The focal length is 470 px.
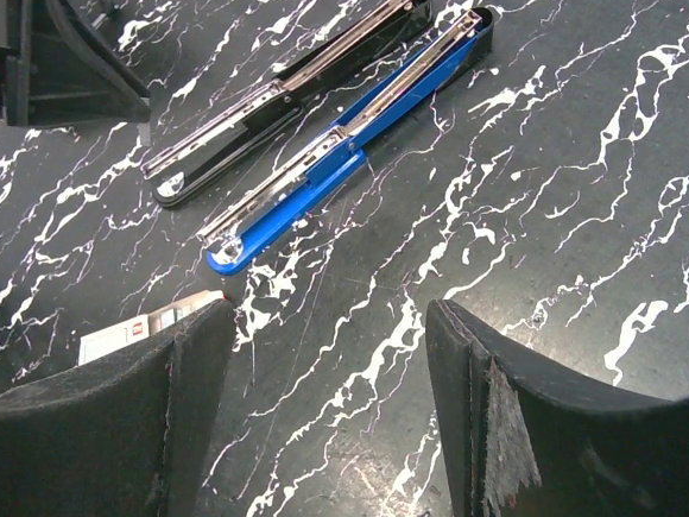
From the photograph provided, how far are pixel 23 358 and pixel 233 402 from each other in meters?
0.23

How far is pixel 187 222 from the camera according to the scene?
410 mm

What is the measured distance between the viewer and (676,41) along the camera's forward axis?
1.040 ft

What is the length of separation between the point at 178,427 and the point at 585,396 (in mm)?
79

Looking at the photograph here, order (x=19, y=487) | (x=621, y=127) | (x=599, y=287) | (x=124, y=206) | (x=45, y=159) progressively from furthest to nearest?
1. (x=45, y=159)
2. (x=124, y=206)
3. (x=621, y=127)
4. (x=599, y=287)
5. (x=19, y=487)

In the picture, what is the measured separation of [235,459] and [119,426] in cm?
29.0

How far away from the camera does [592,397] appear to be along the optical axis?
0.07 metres

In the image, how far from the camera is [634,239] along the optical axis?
29.0cm

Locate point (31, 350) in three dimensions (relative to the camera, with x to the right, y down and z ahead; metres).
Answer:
(-0.283, 0.083, 0.426)

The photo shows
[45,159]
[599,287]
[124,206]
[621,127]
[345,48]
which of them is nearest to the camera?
[599,287]

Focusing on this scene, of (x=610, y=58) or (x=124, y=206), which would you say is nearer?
(x=610, y=58)

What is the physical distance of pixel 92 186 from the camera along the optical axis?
1.511ft

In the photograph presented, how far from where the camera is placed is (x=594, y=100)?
32.4 centimetres

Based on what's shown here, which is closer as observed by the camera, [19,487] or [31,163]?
[19,487]

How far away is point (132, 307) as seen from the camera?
0.40 metres

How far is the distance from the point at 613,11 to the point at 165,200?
0.39 m

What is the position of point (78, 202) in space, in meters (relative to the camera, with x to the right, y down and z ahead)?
(-0.260, -0.055, 0.460)

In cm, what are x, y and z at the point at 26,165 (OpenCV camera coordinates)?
(-34.0, -9.9, 50.2)

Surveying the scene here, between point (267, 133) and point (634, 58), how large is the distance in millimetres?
284

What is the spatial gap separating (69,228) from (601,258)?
1.511ft

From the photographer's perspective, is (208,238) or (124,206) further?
(124,206)

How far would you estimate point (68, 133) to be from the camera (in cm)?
49.5

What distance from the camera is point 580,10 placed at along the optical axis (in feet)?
1.14
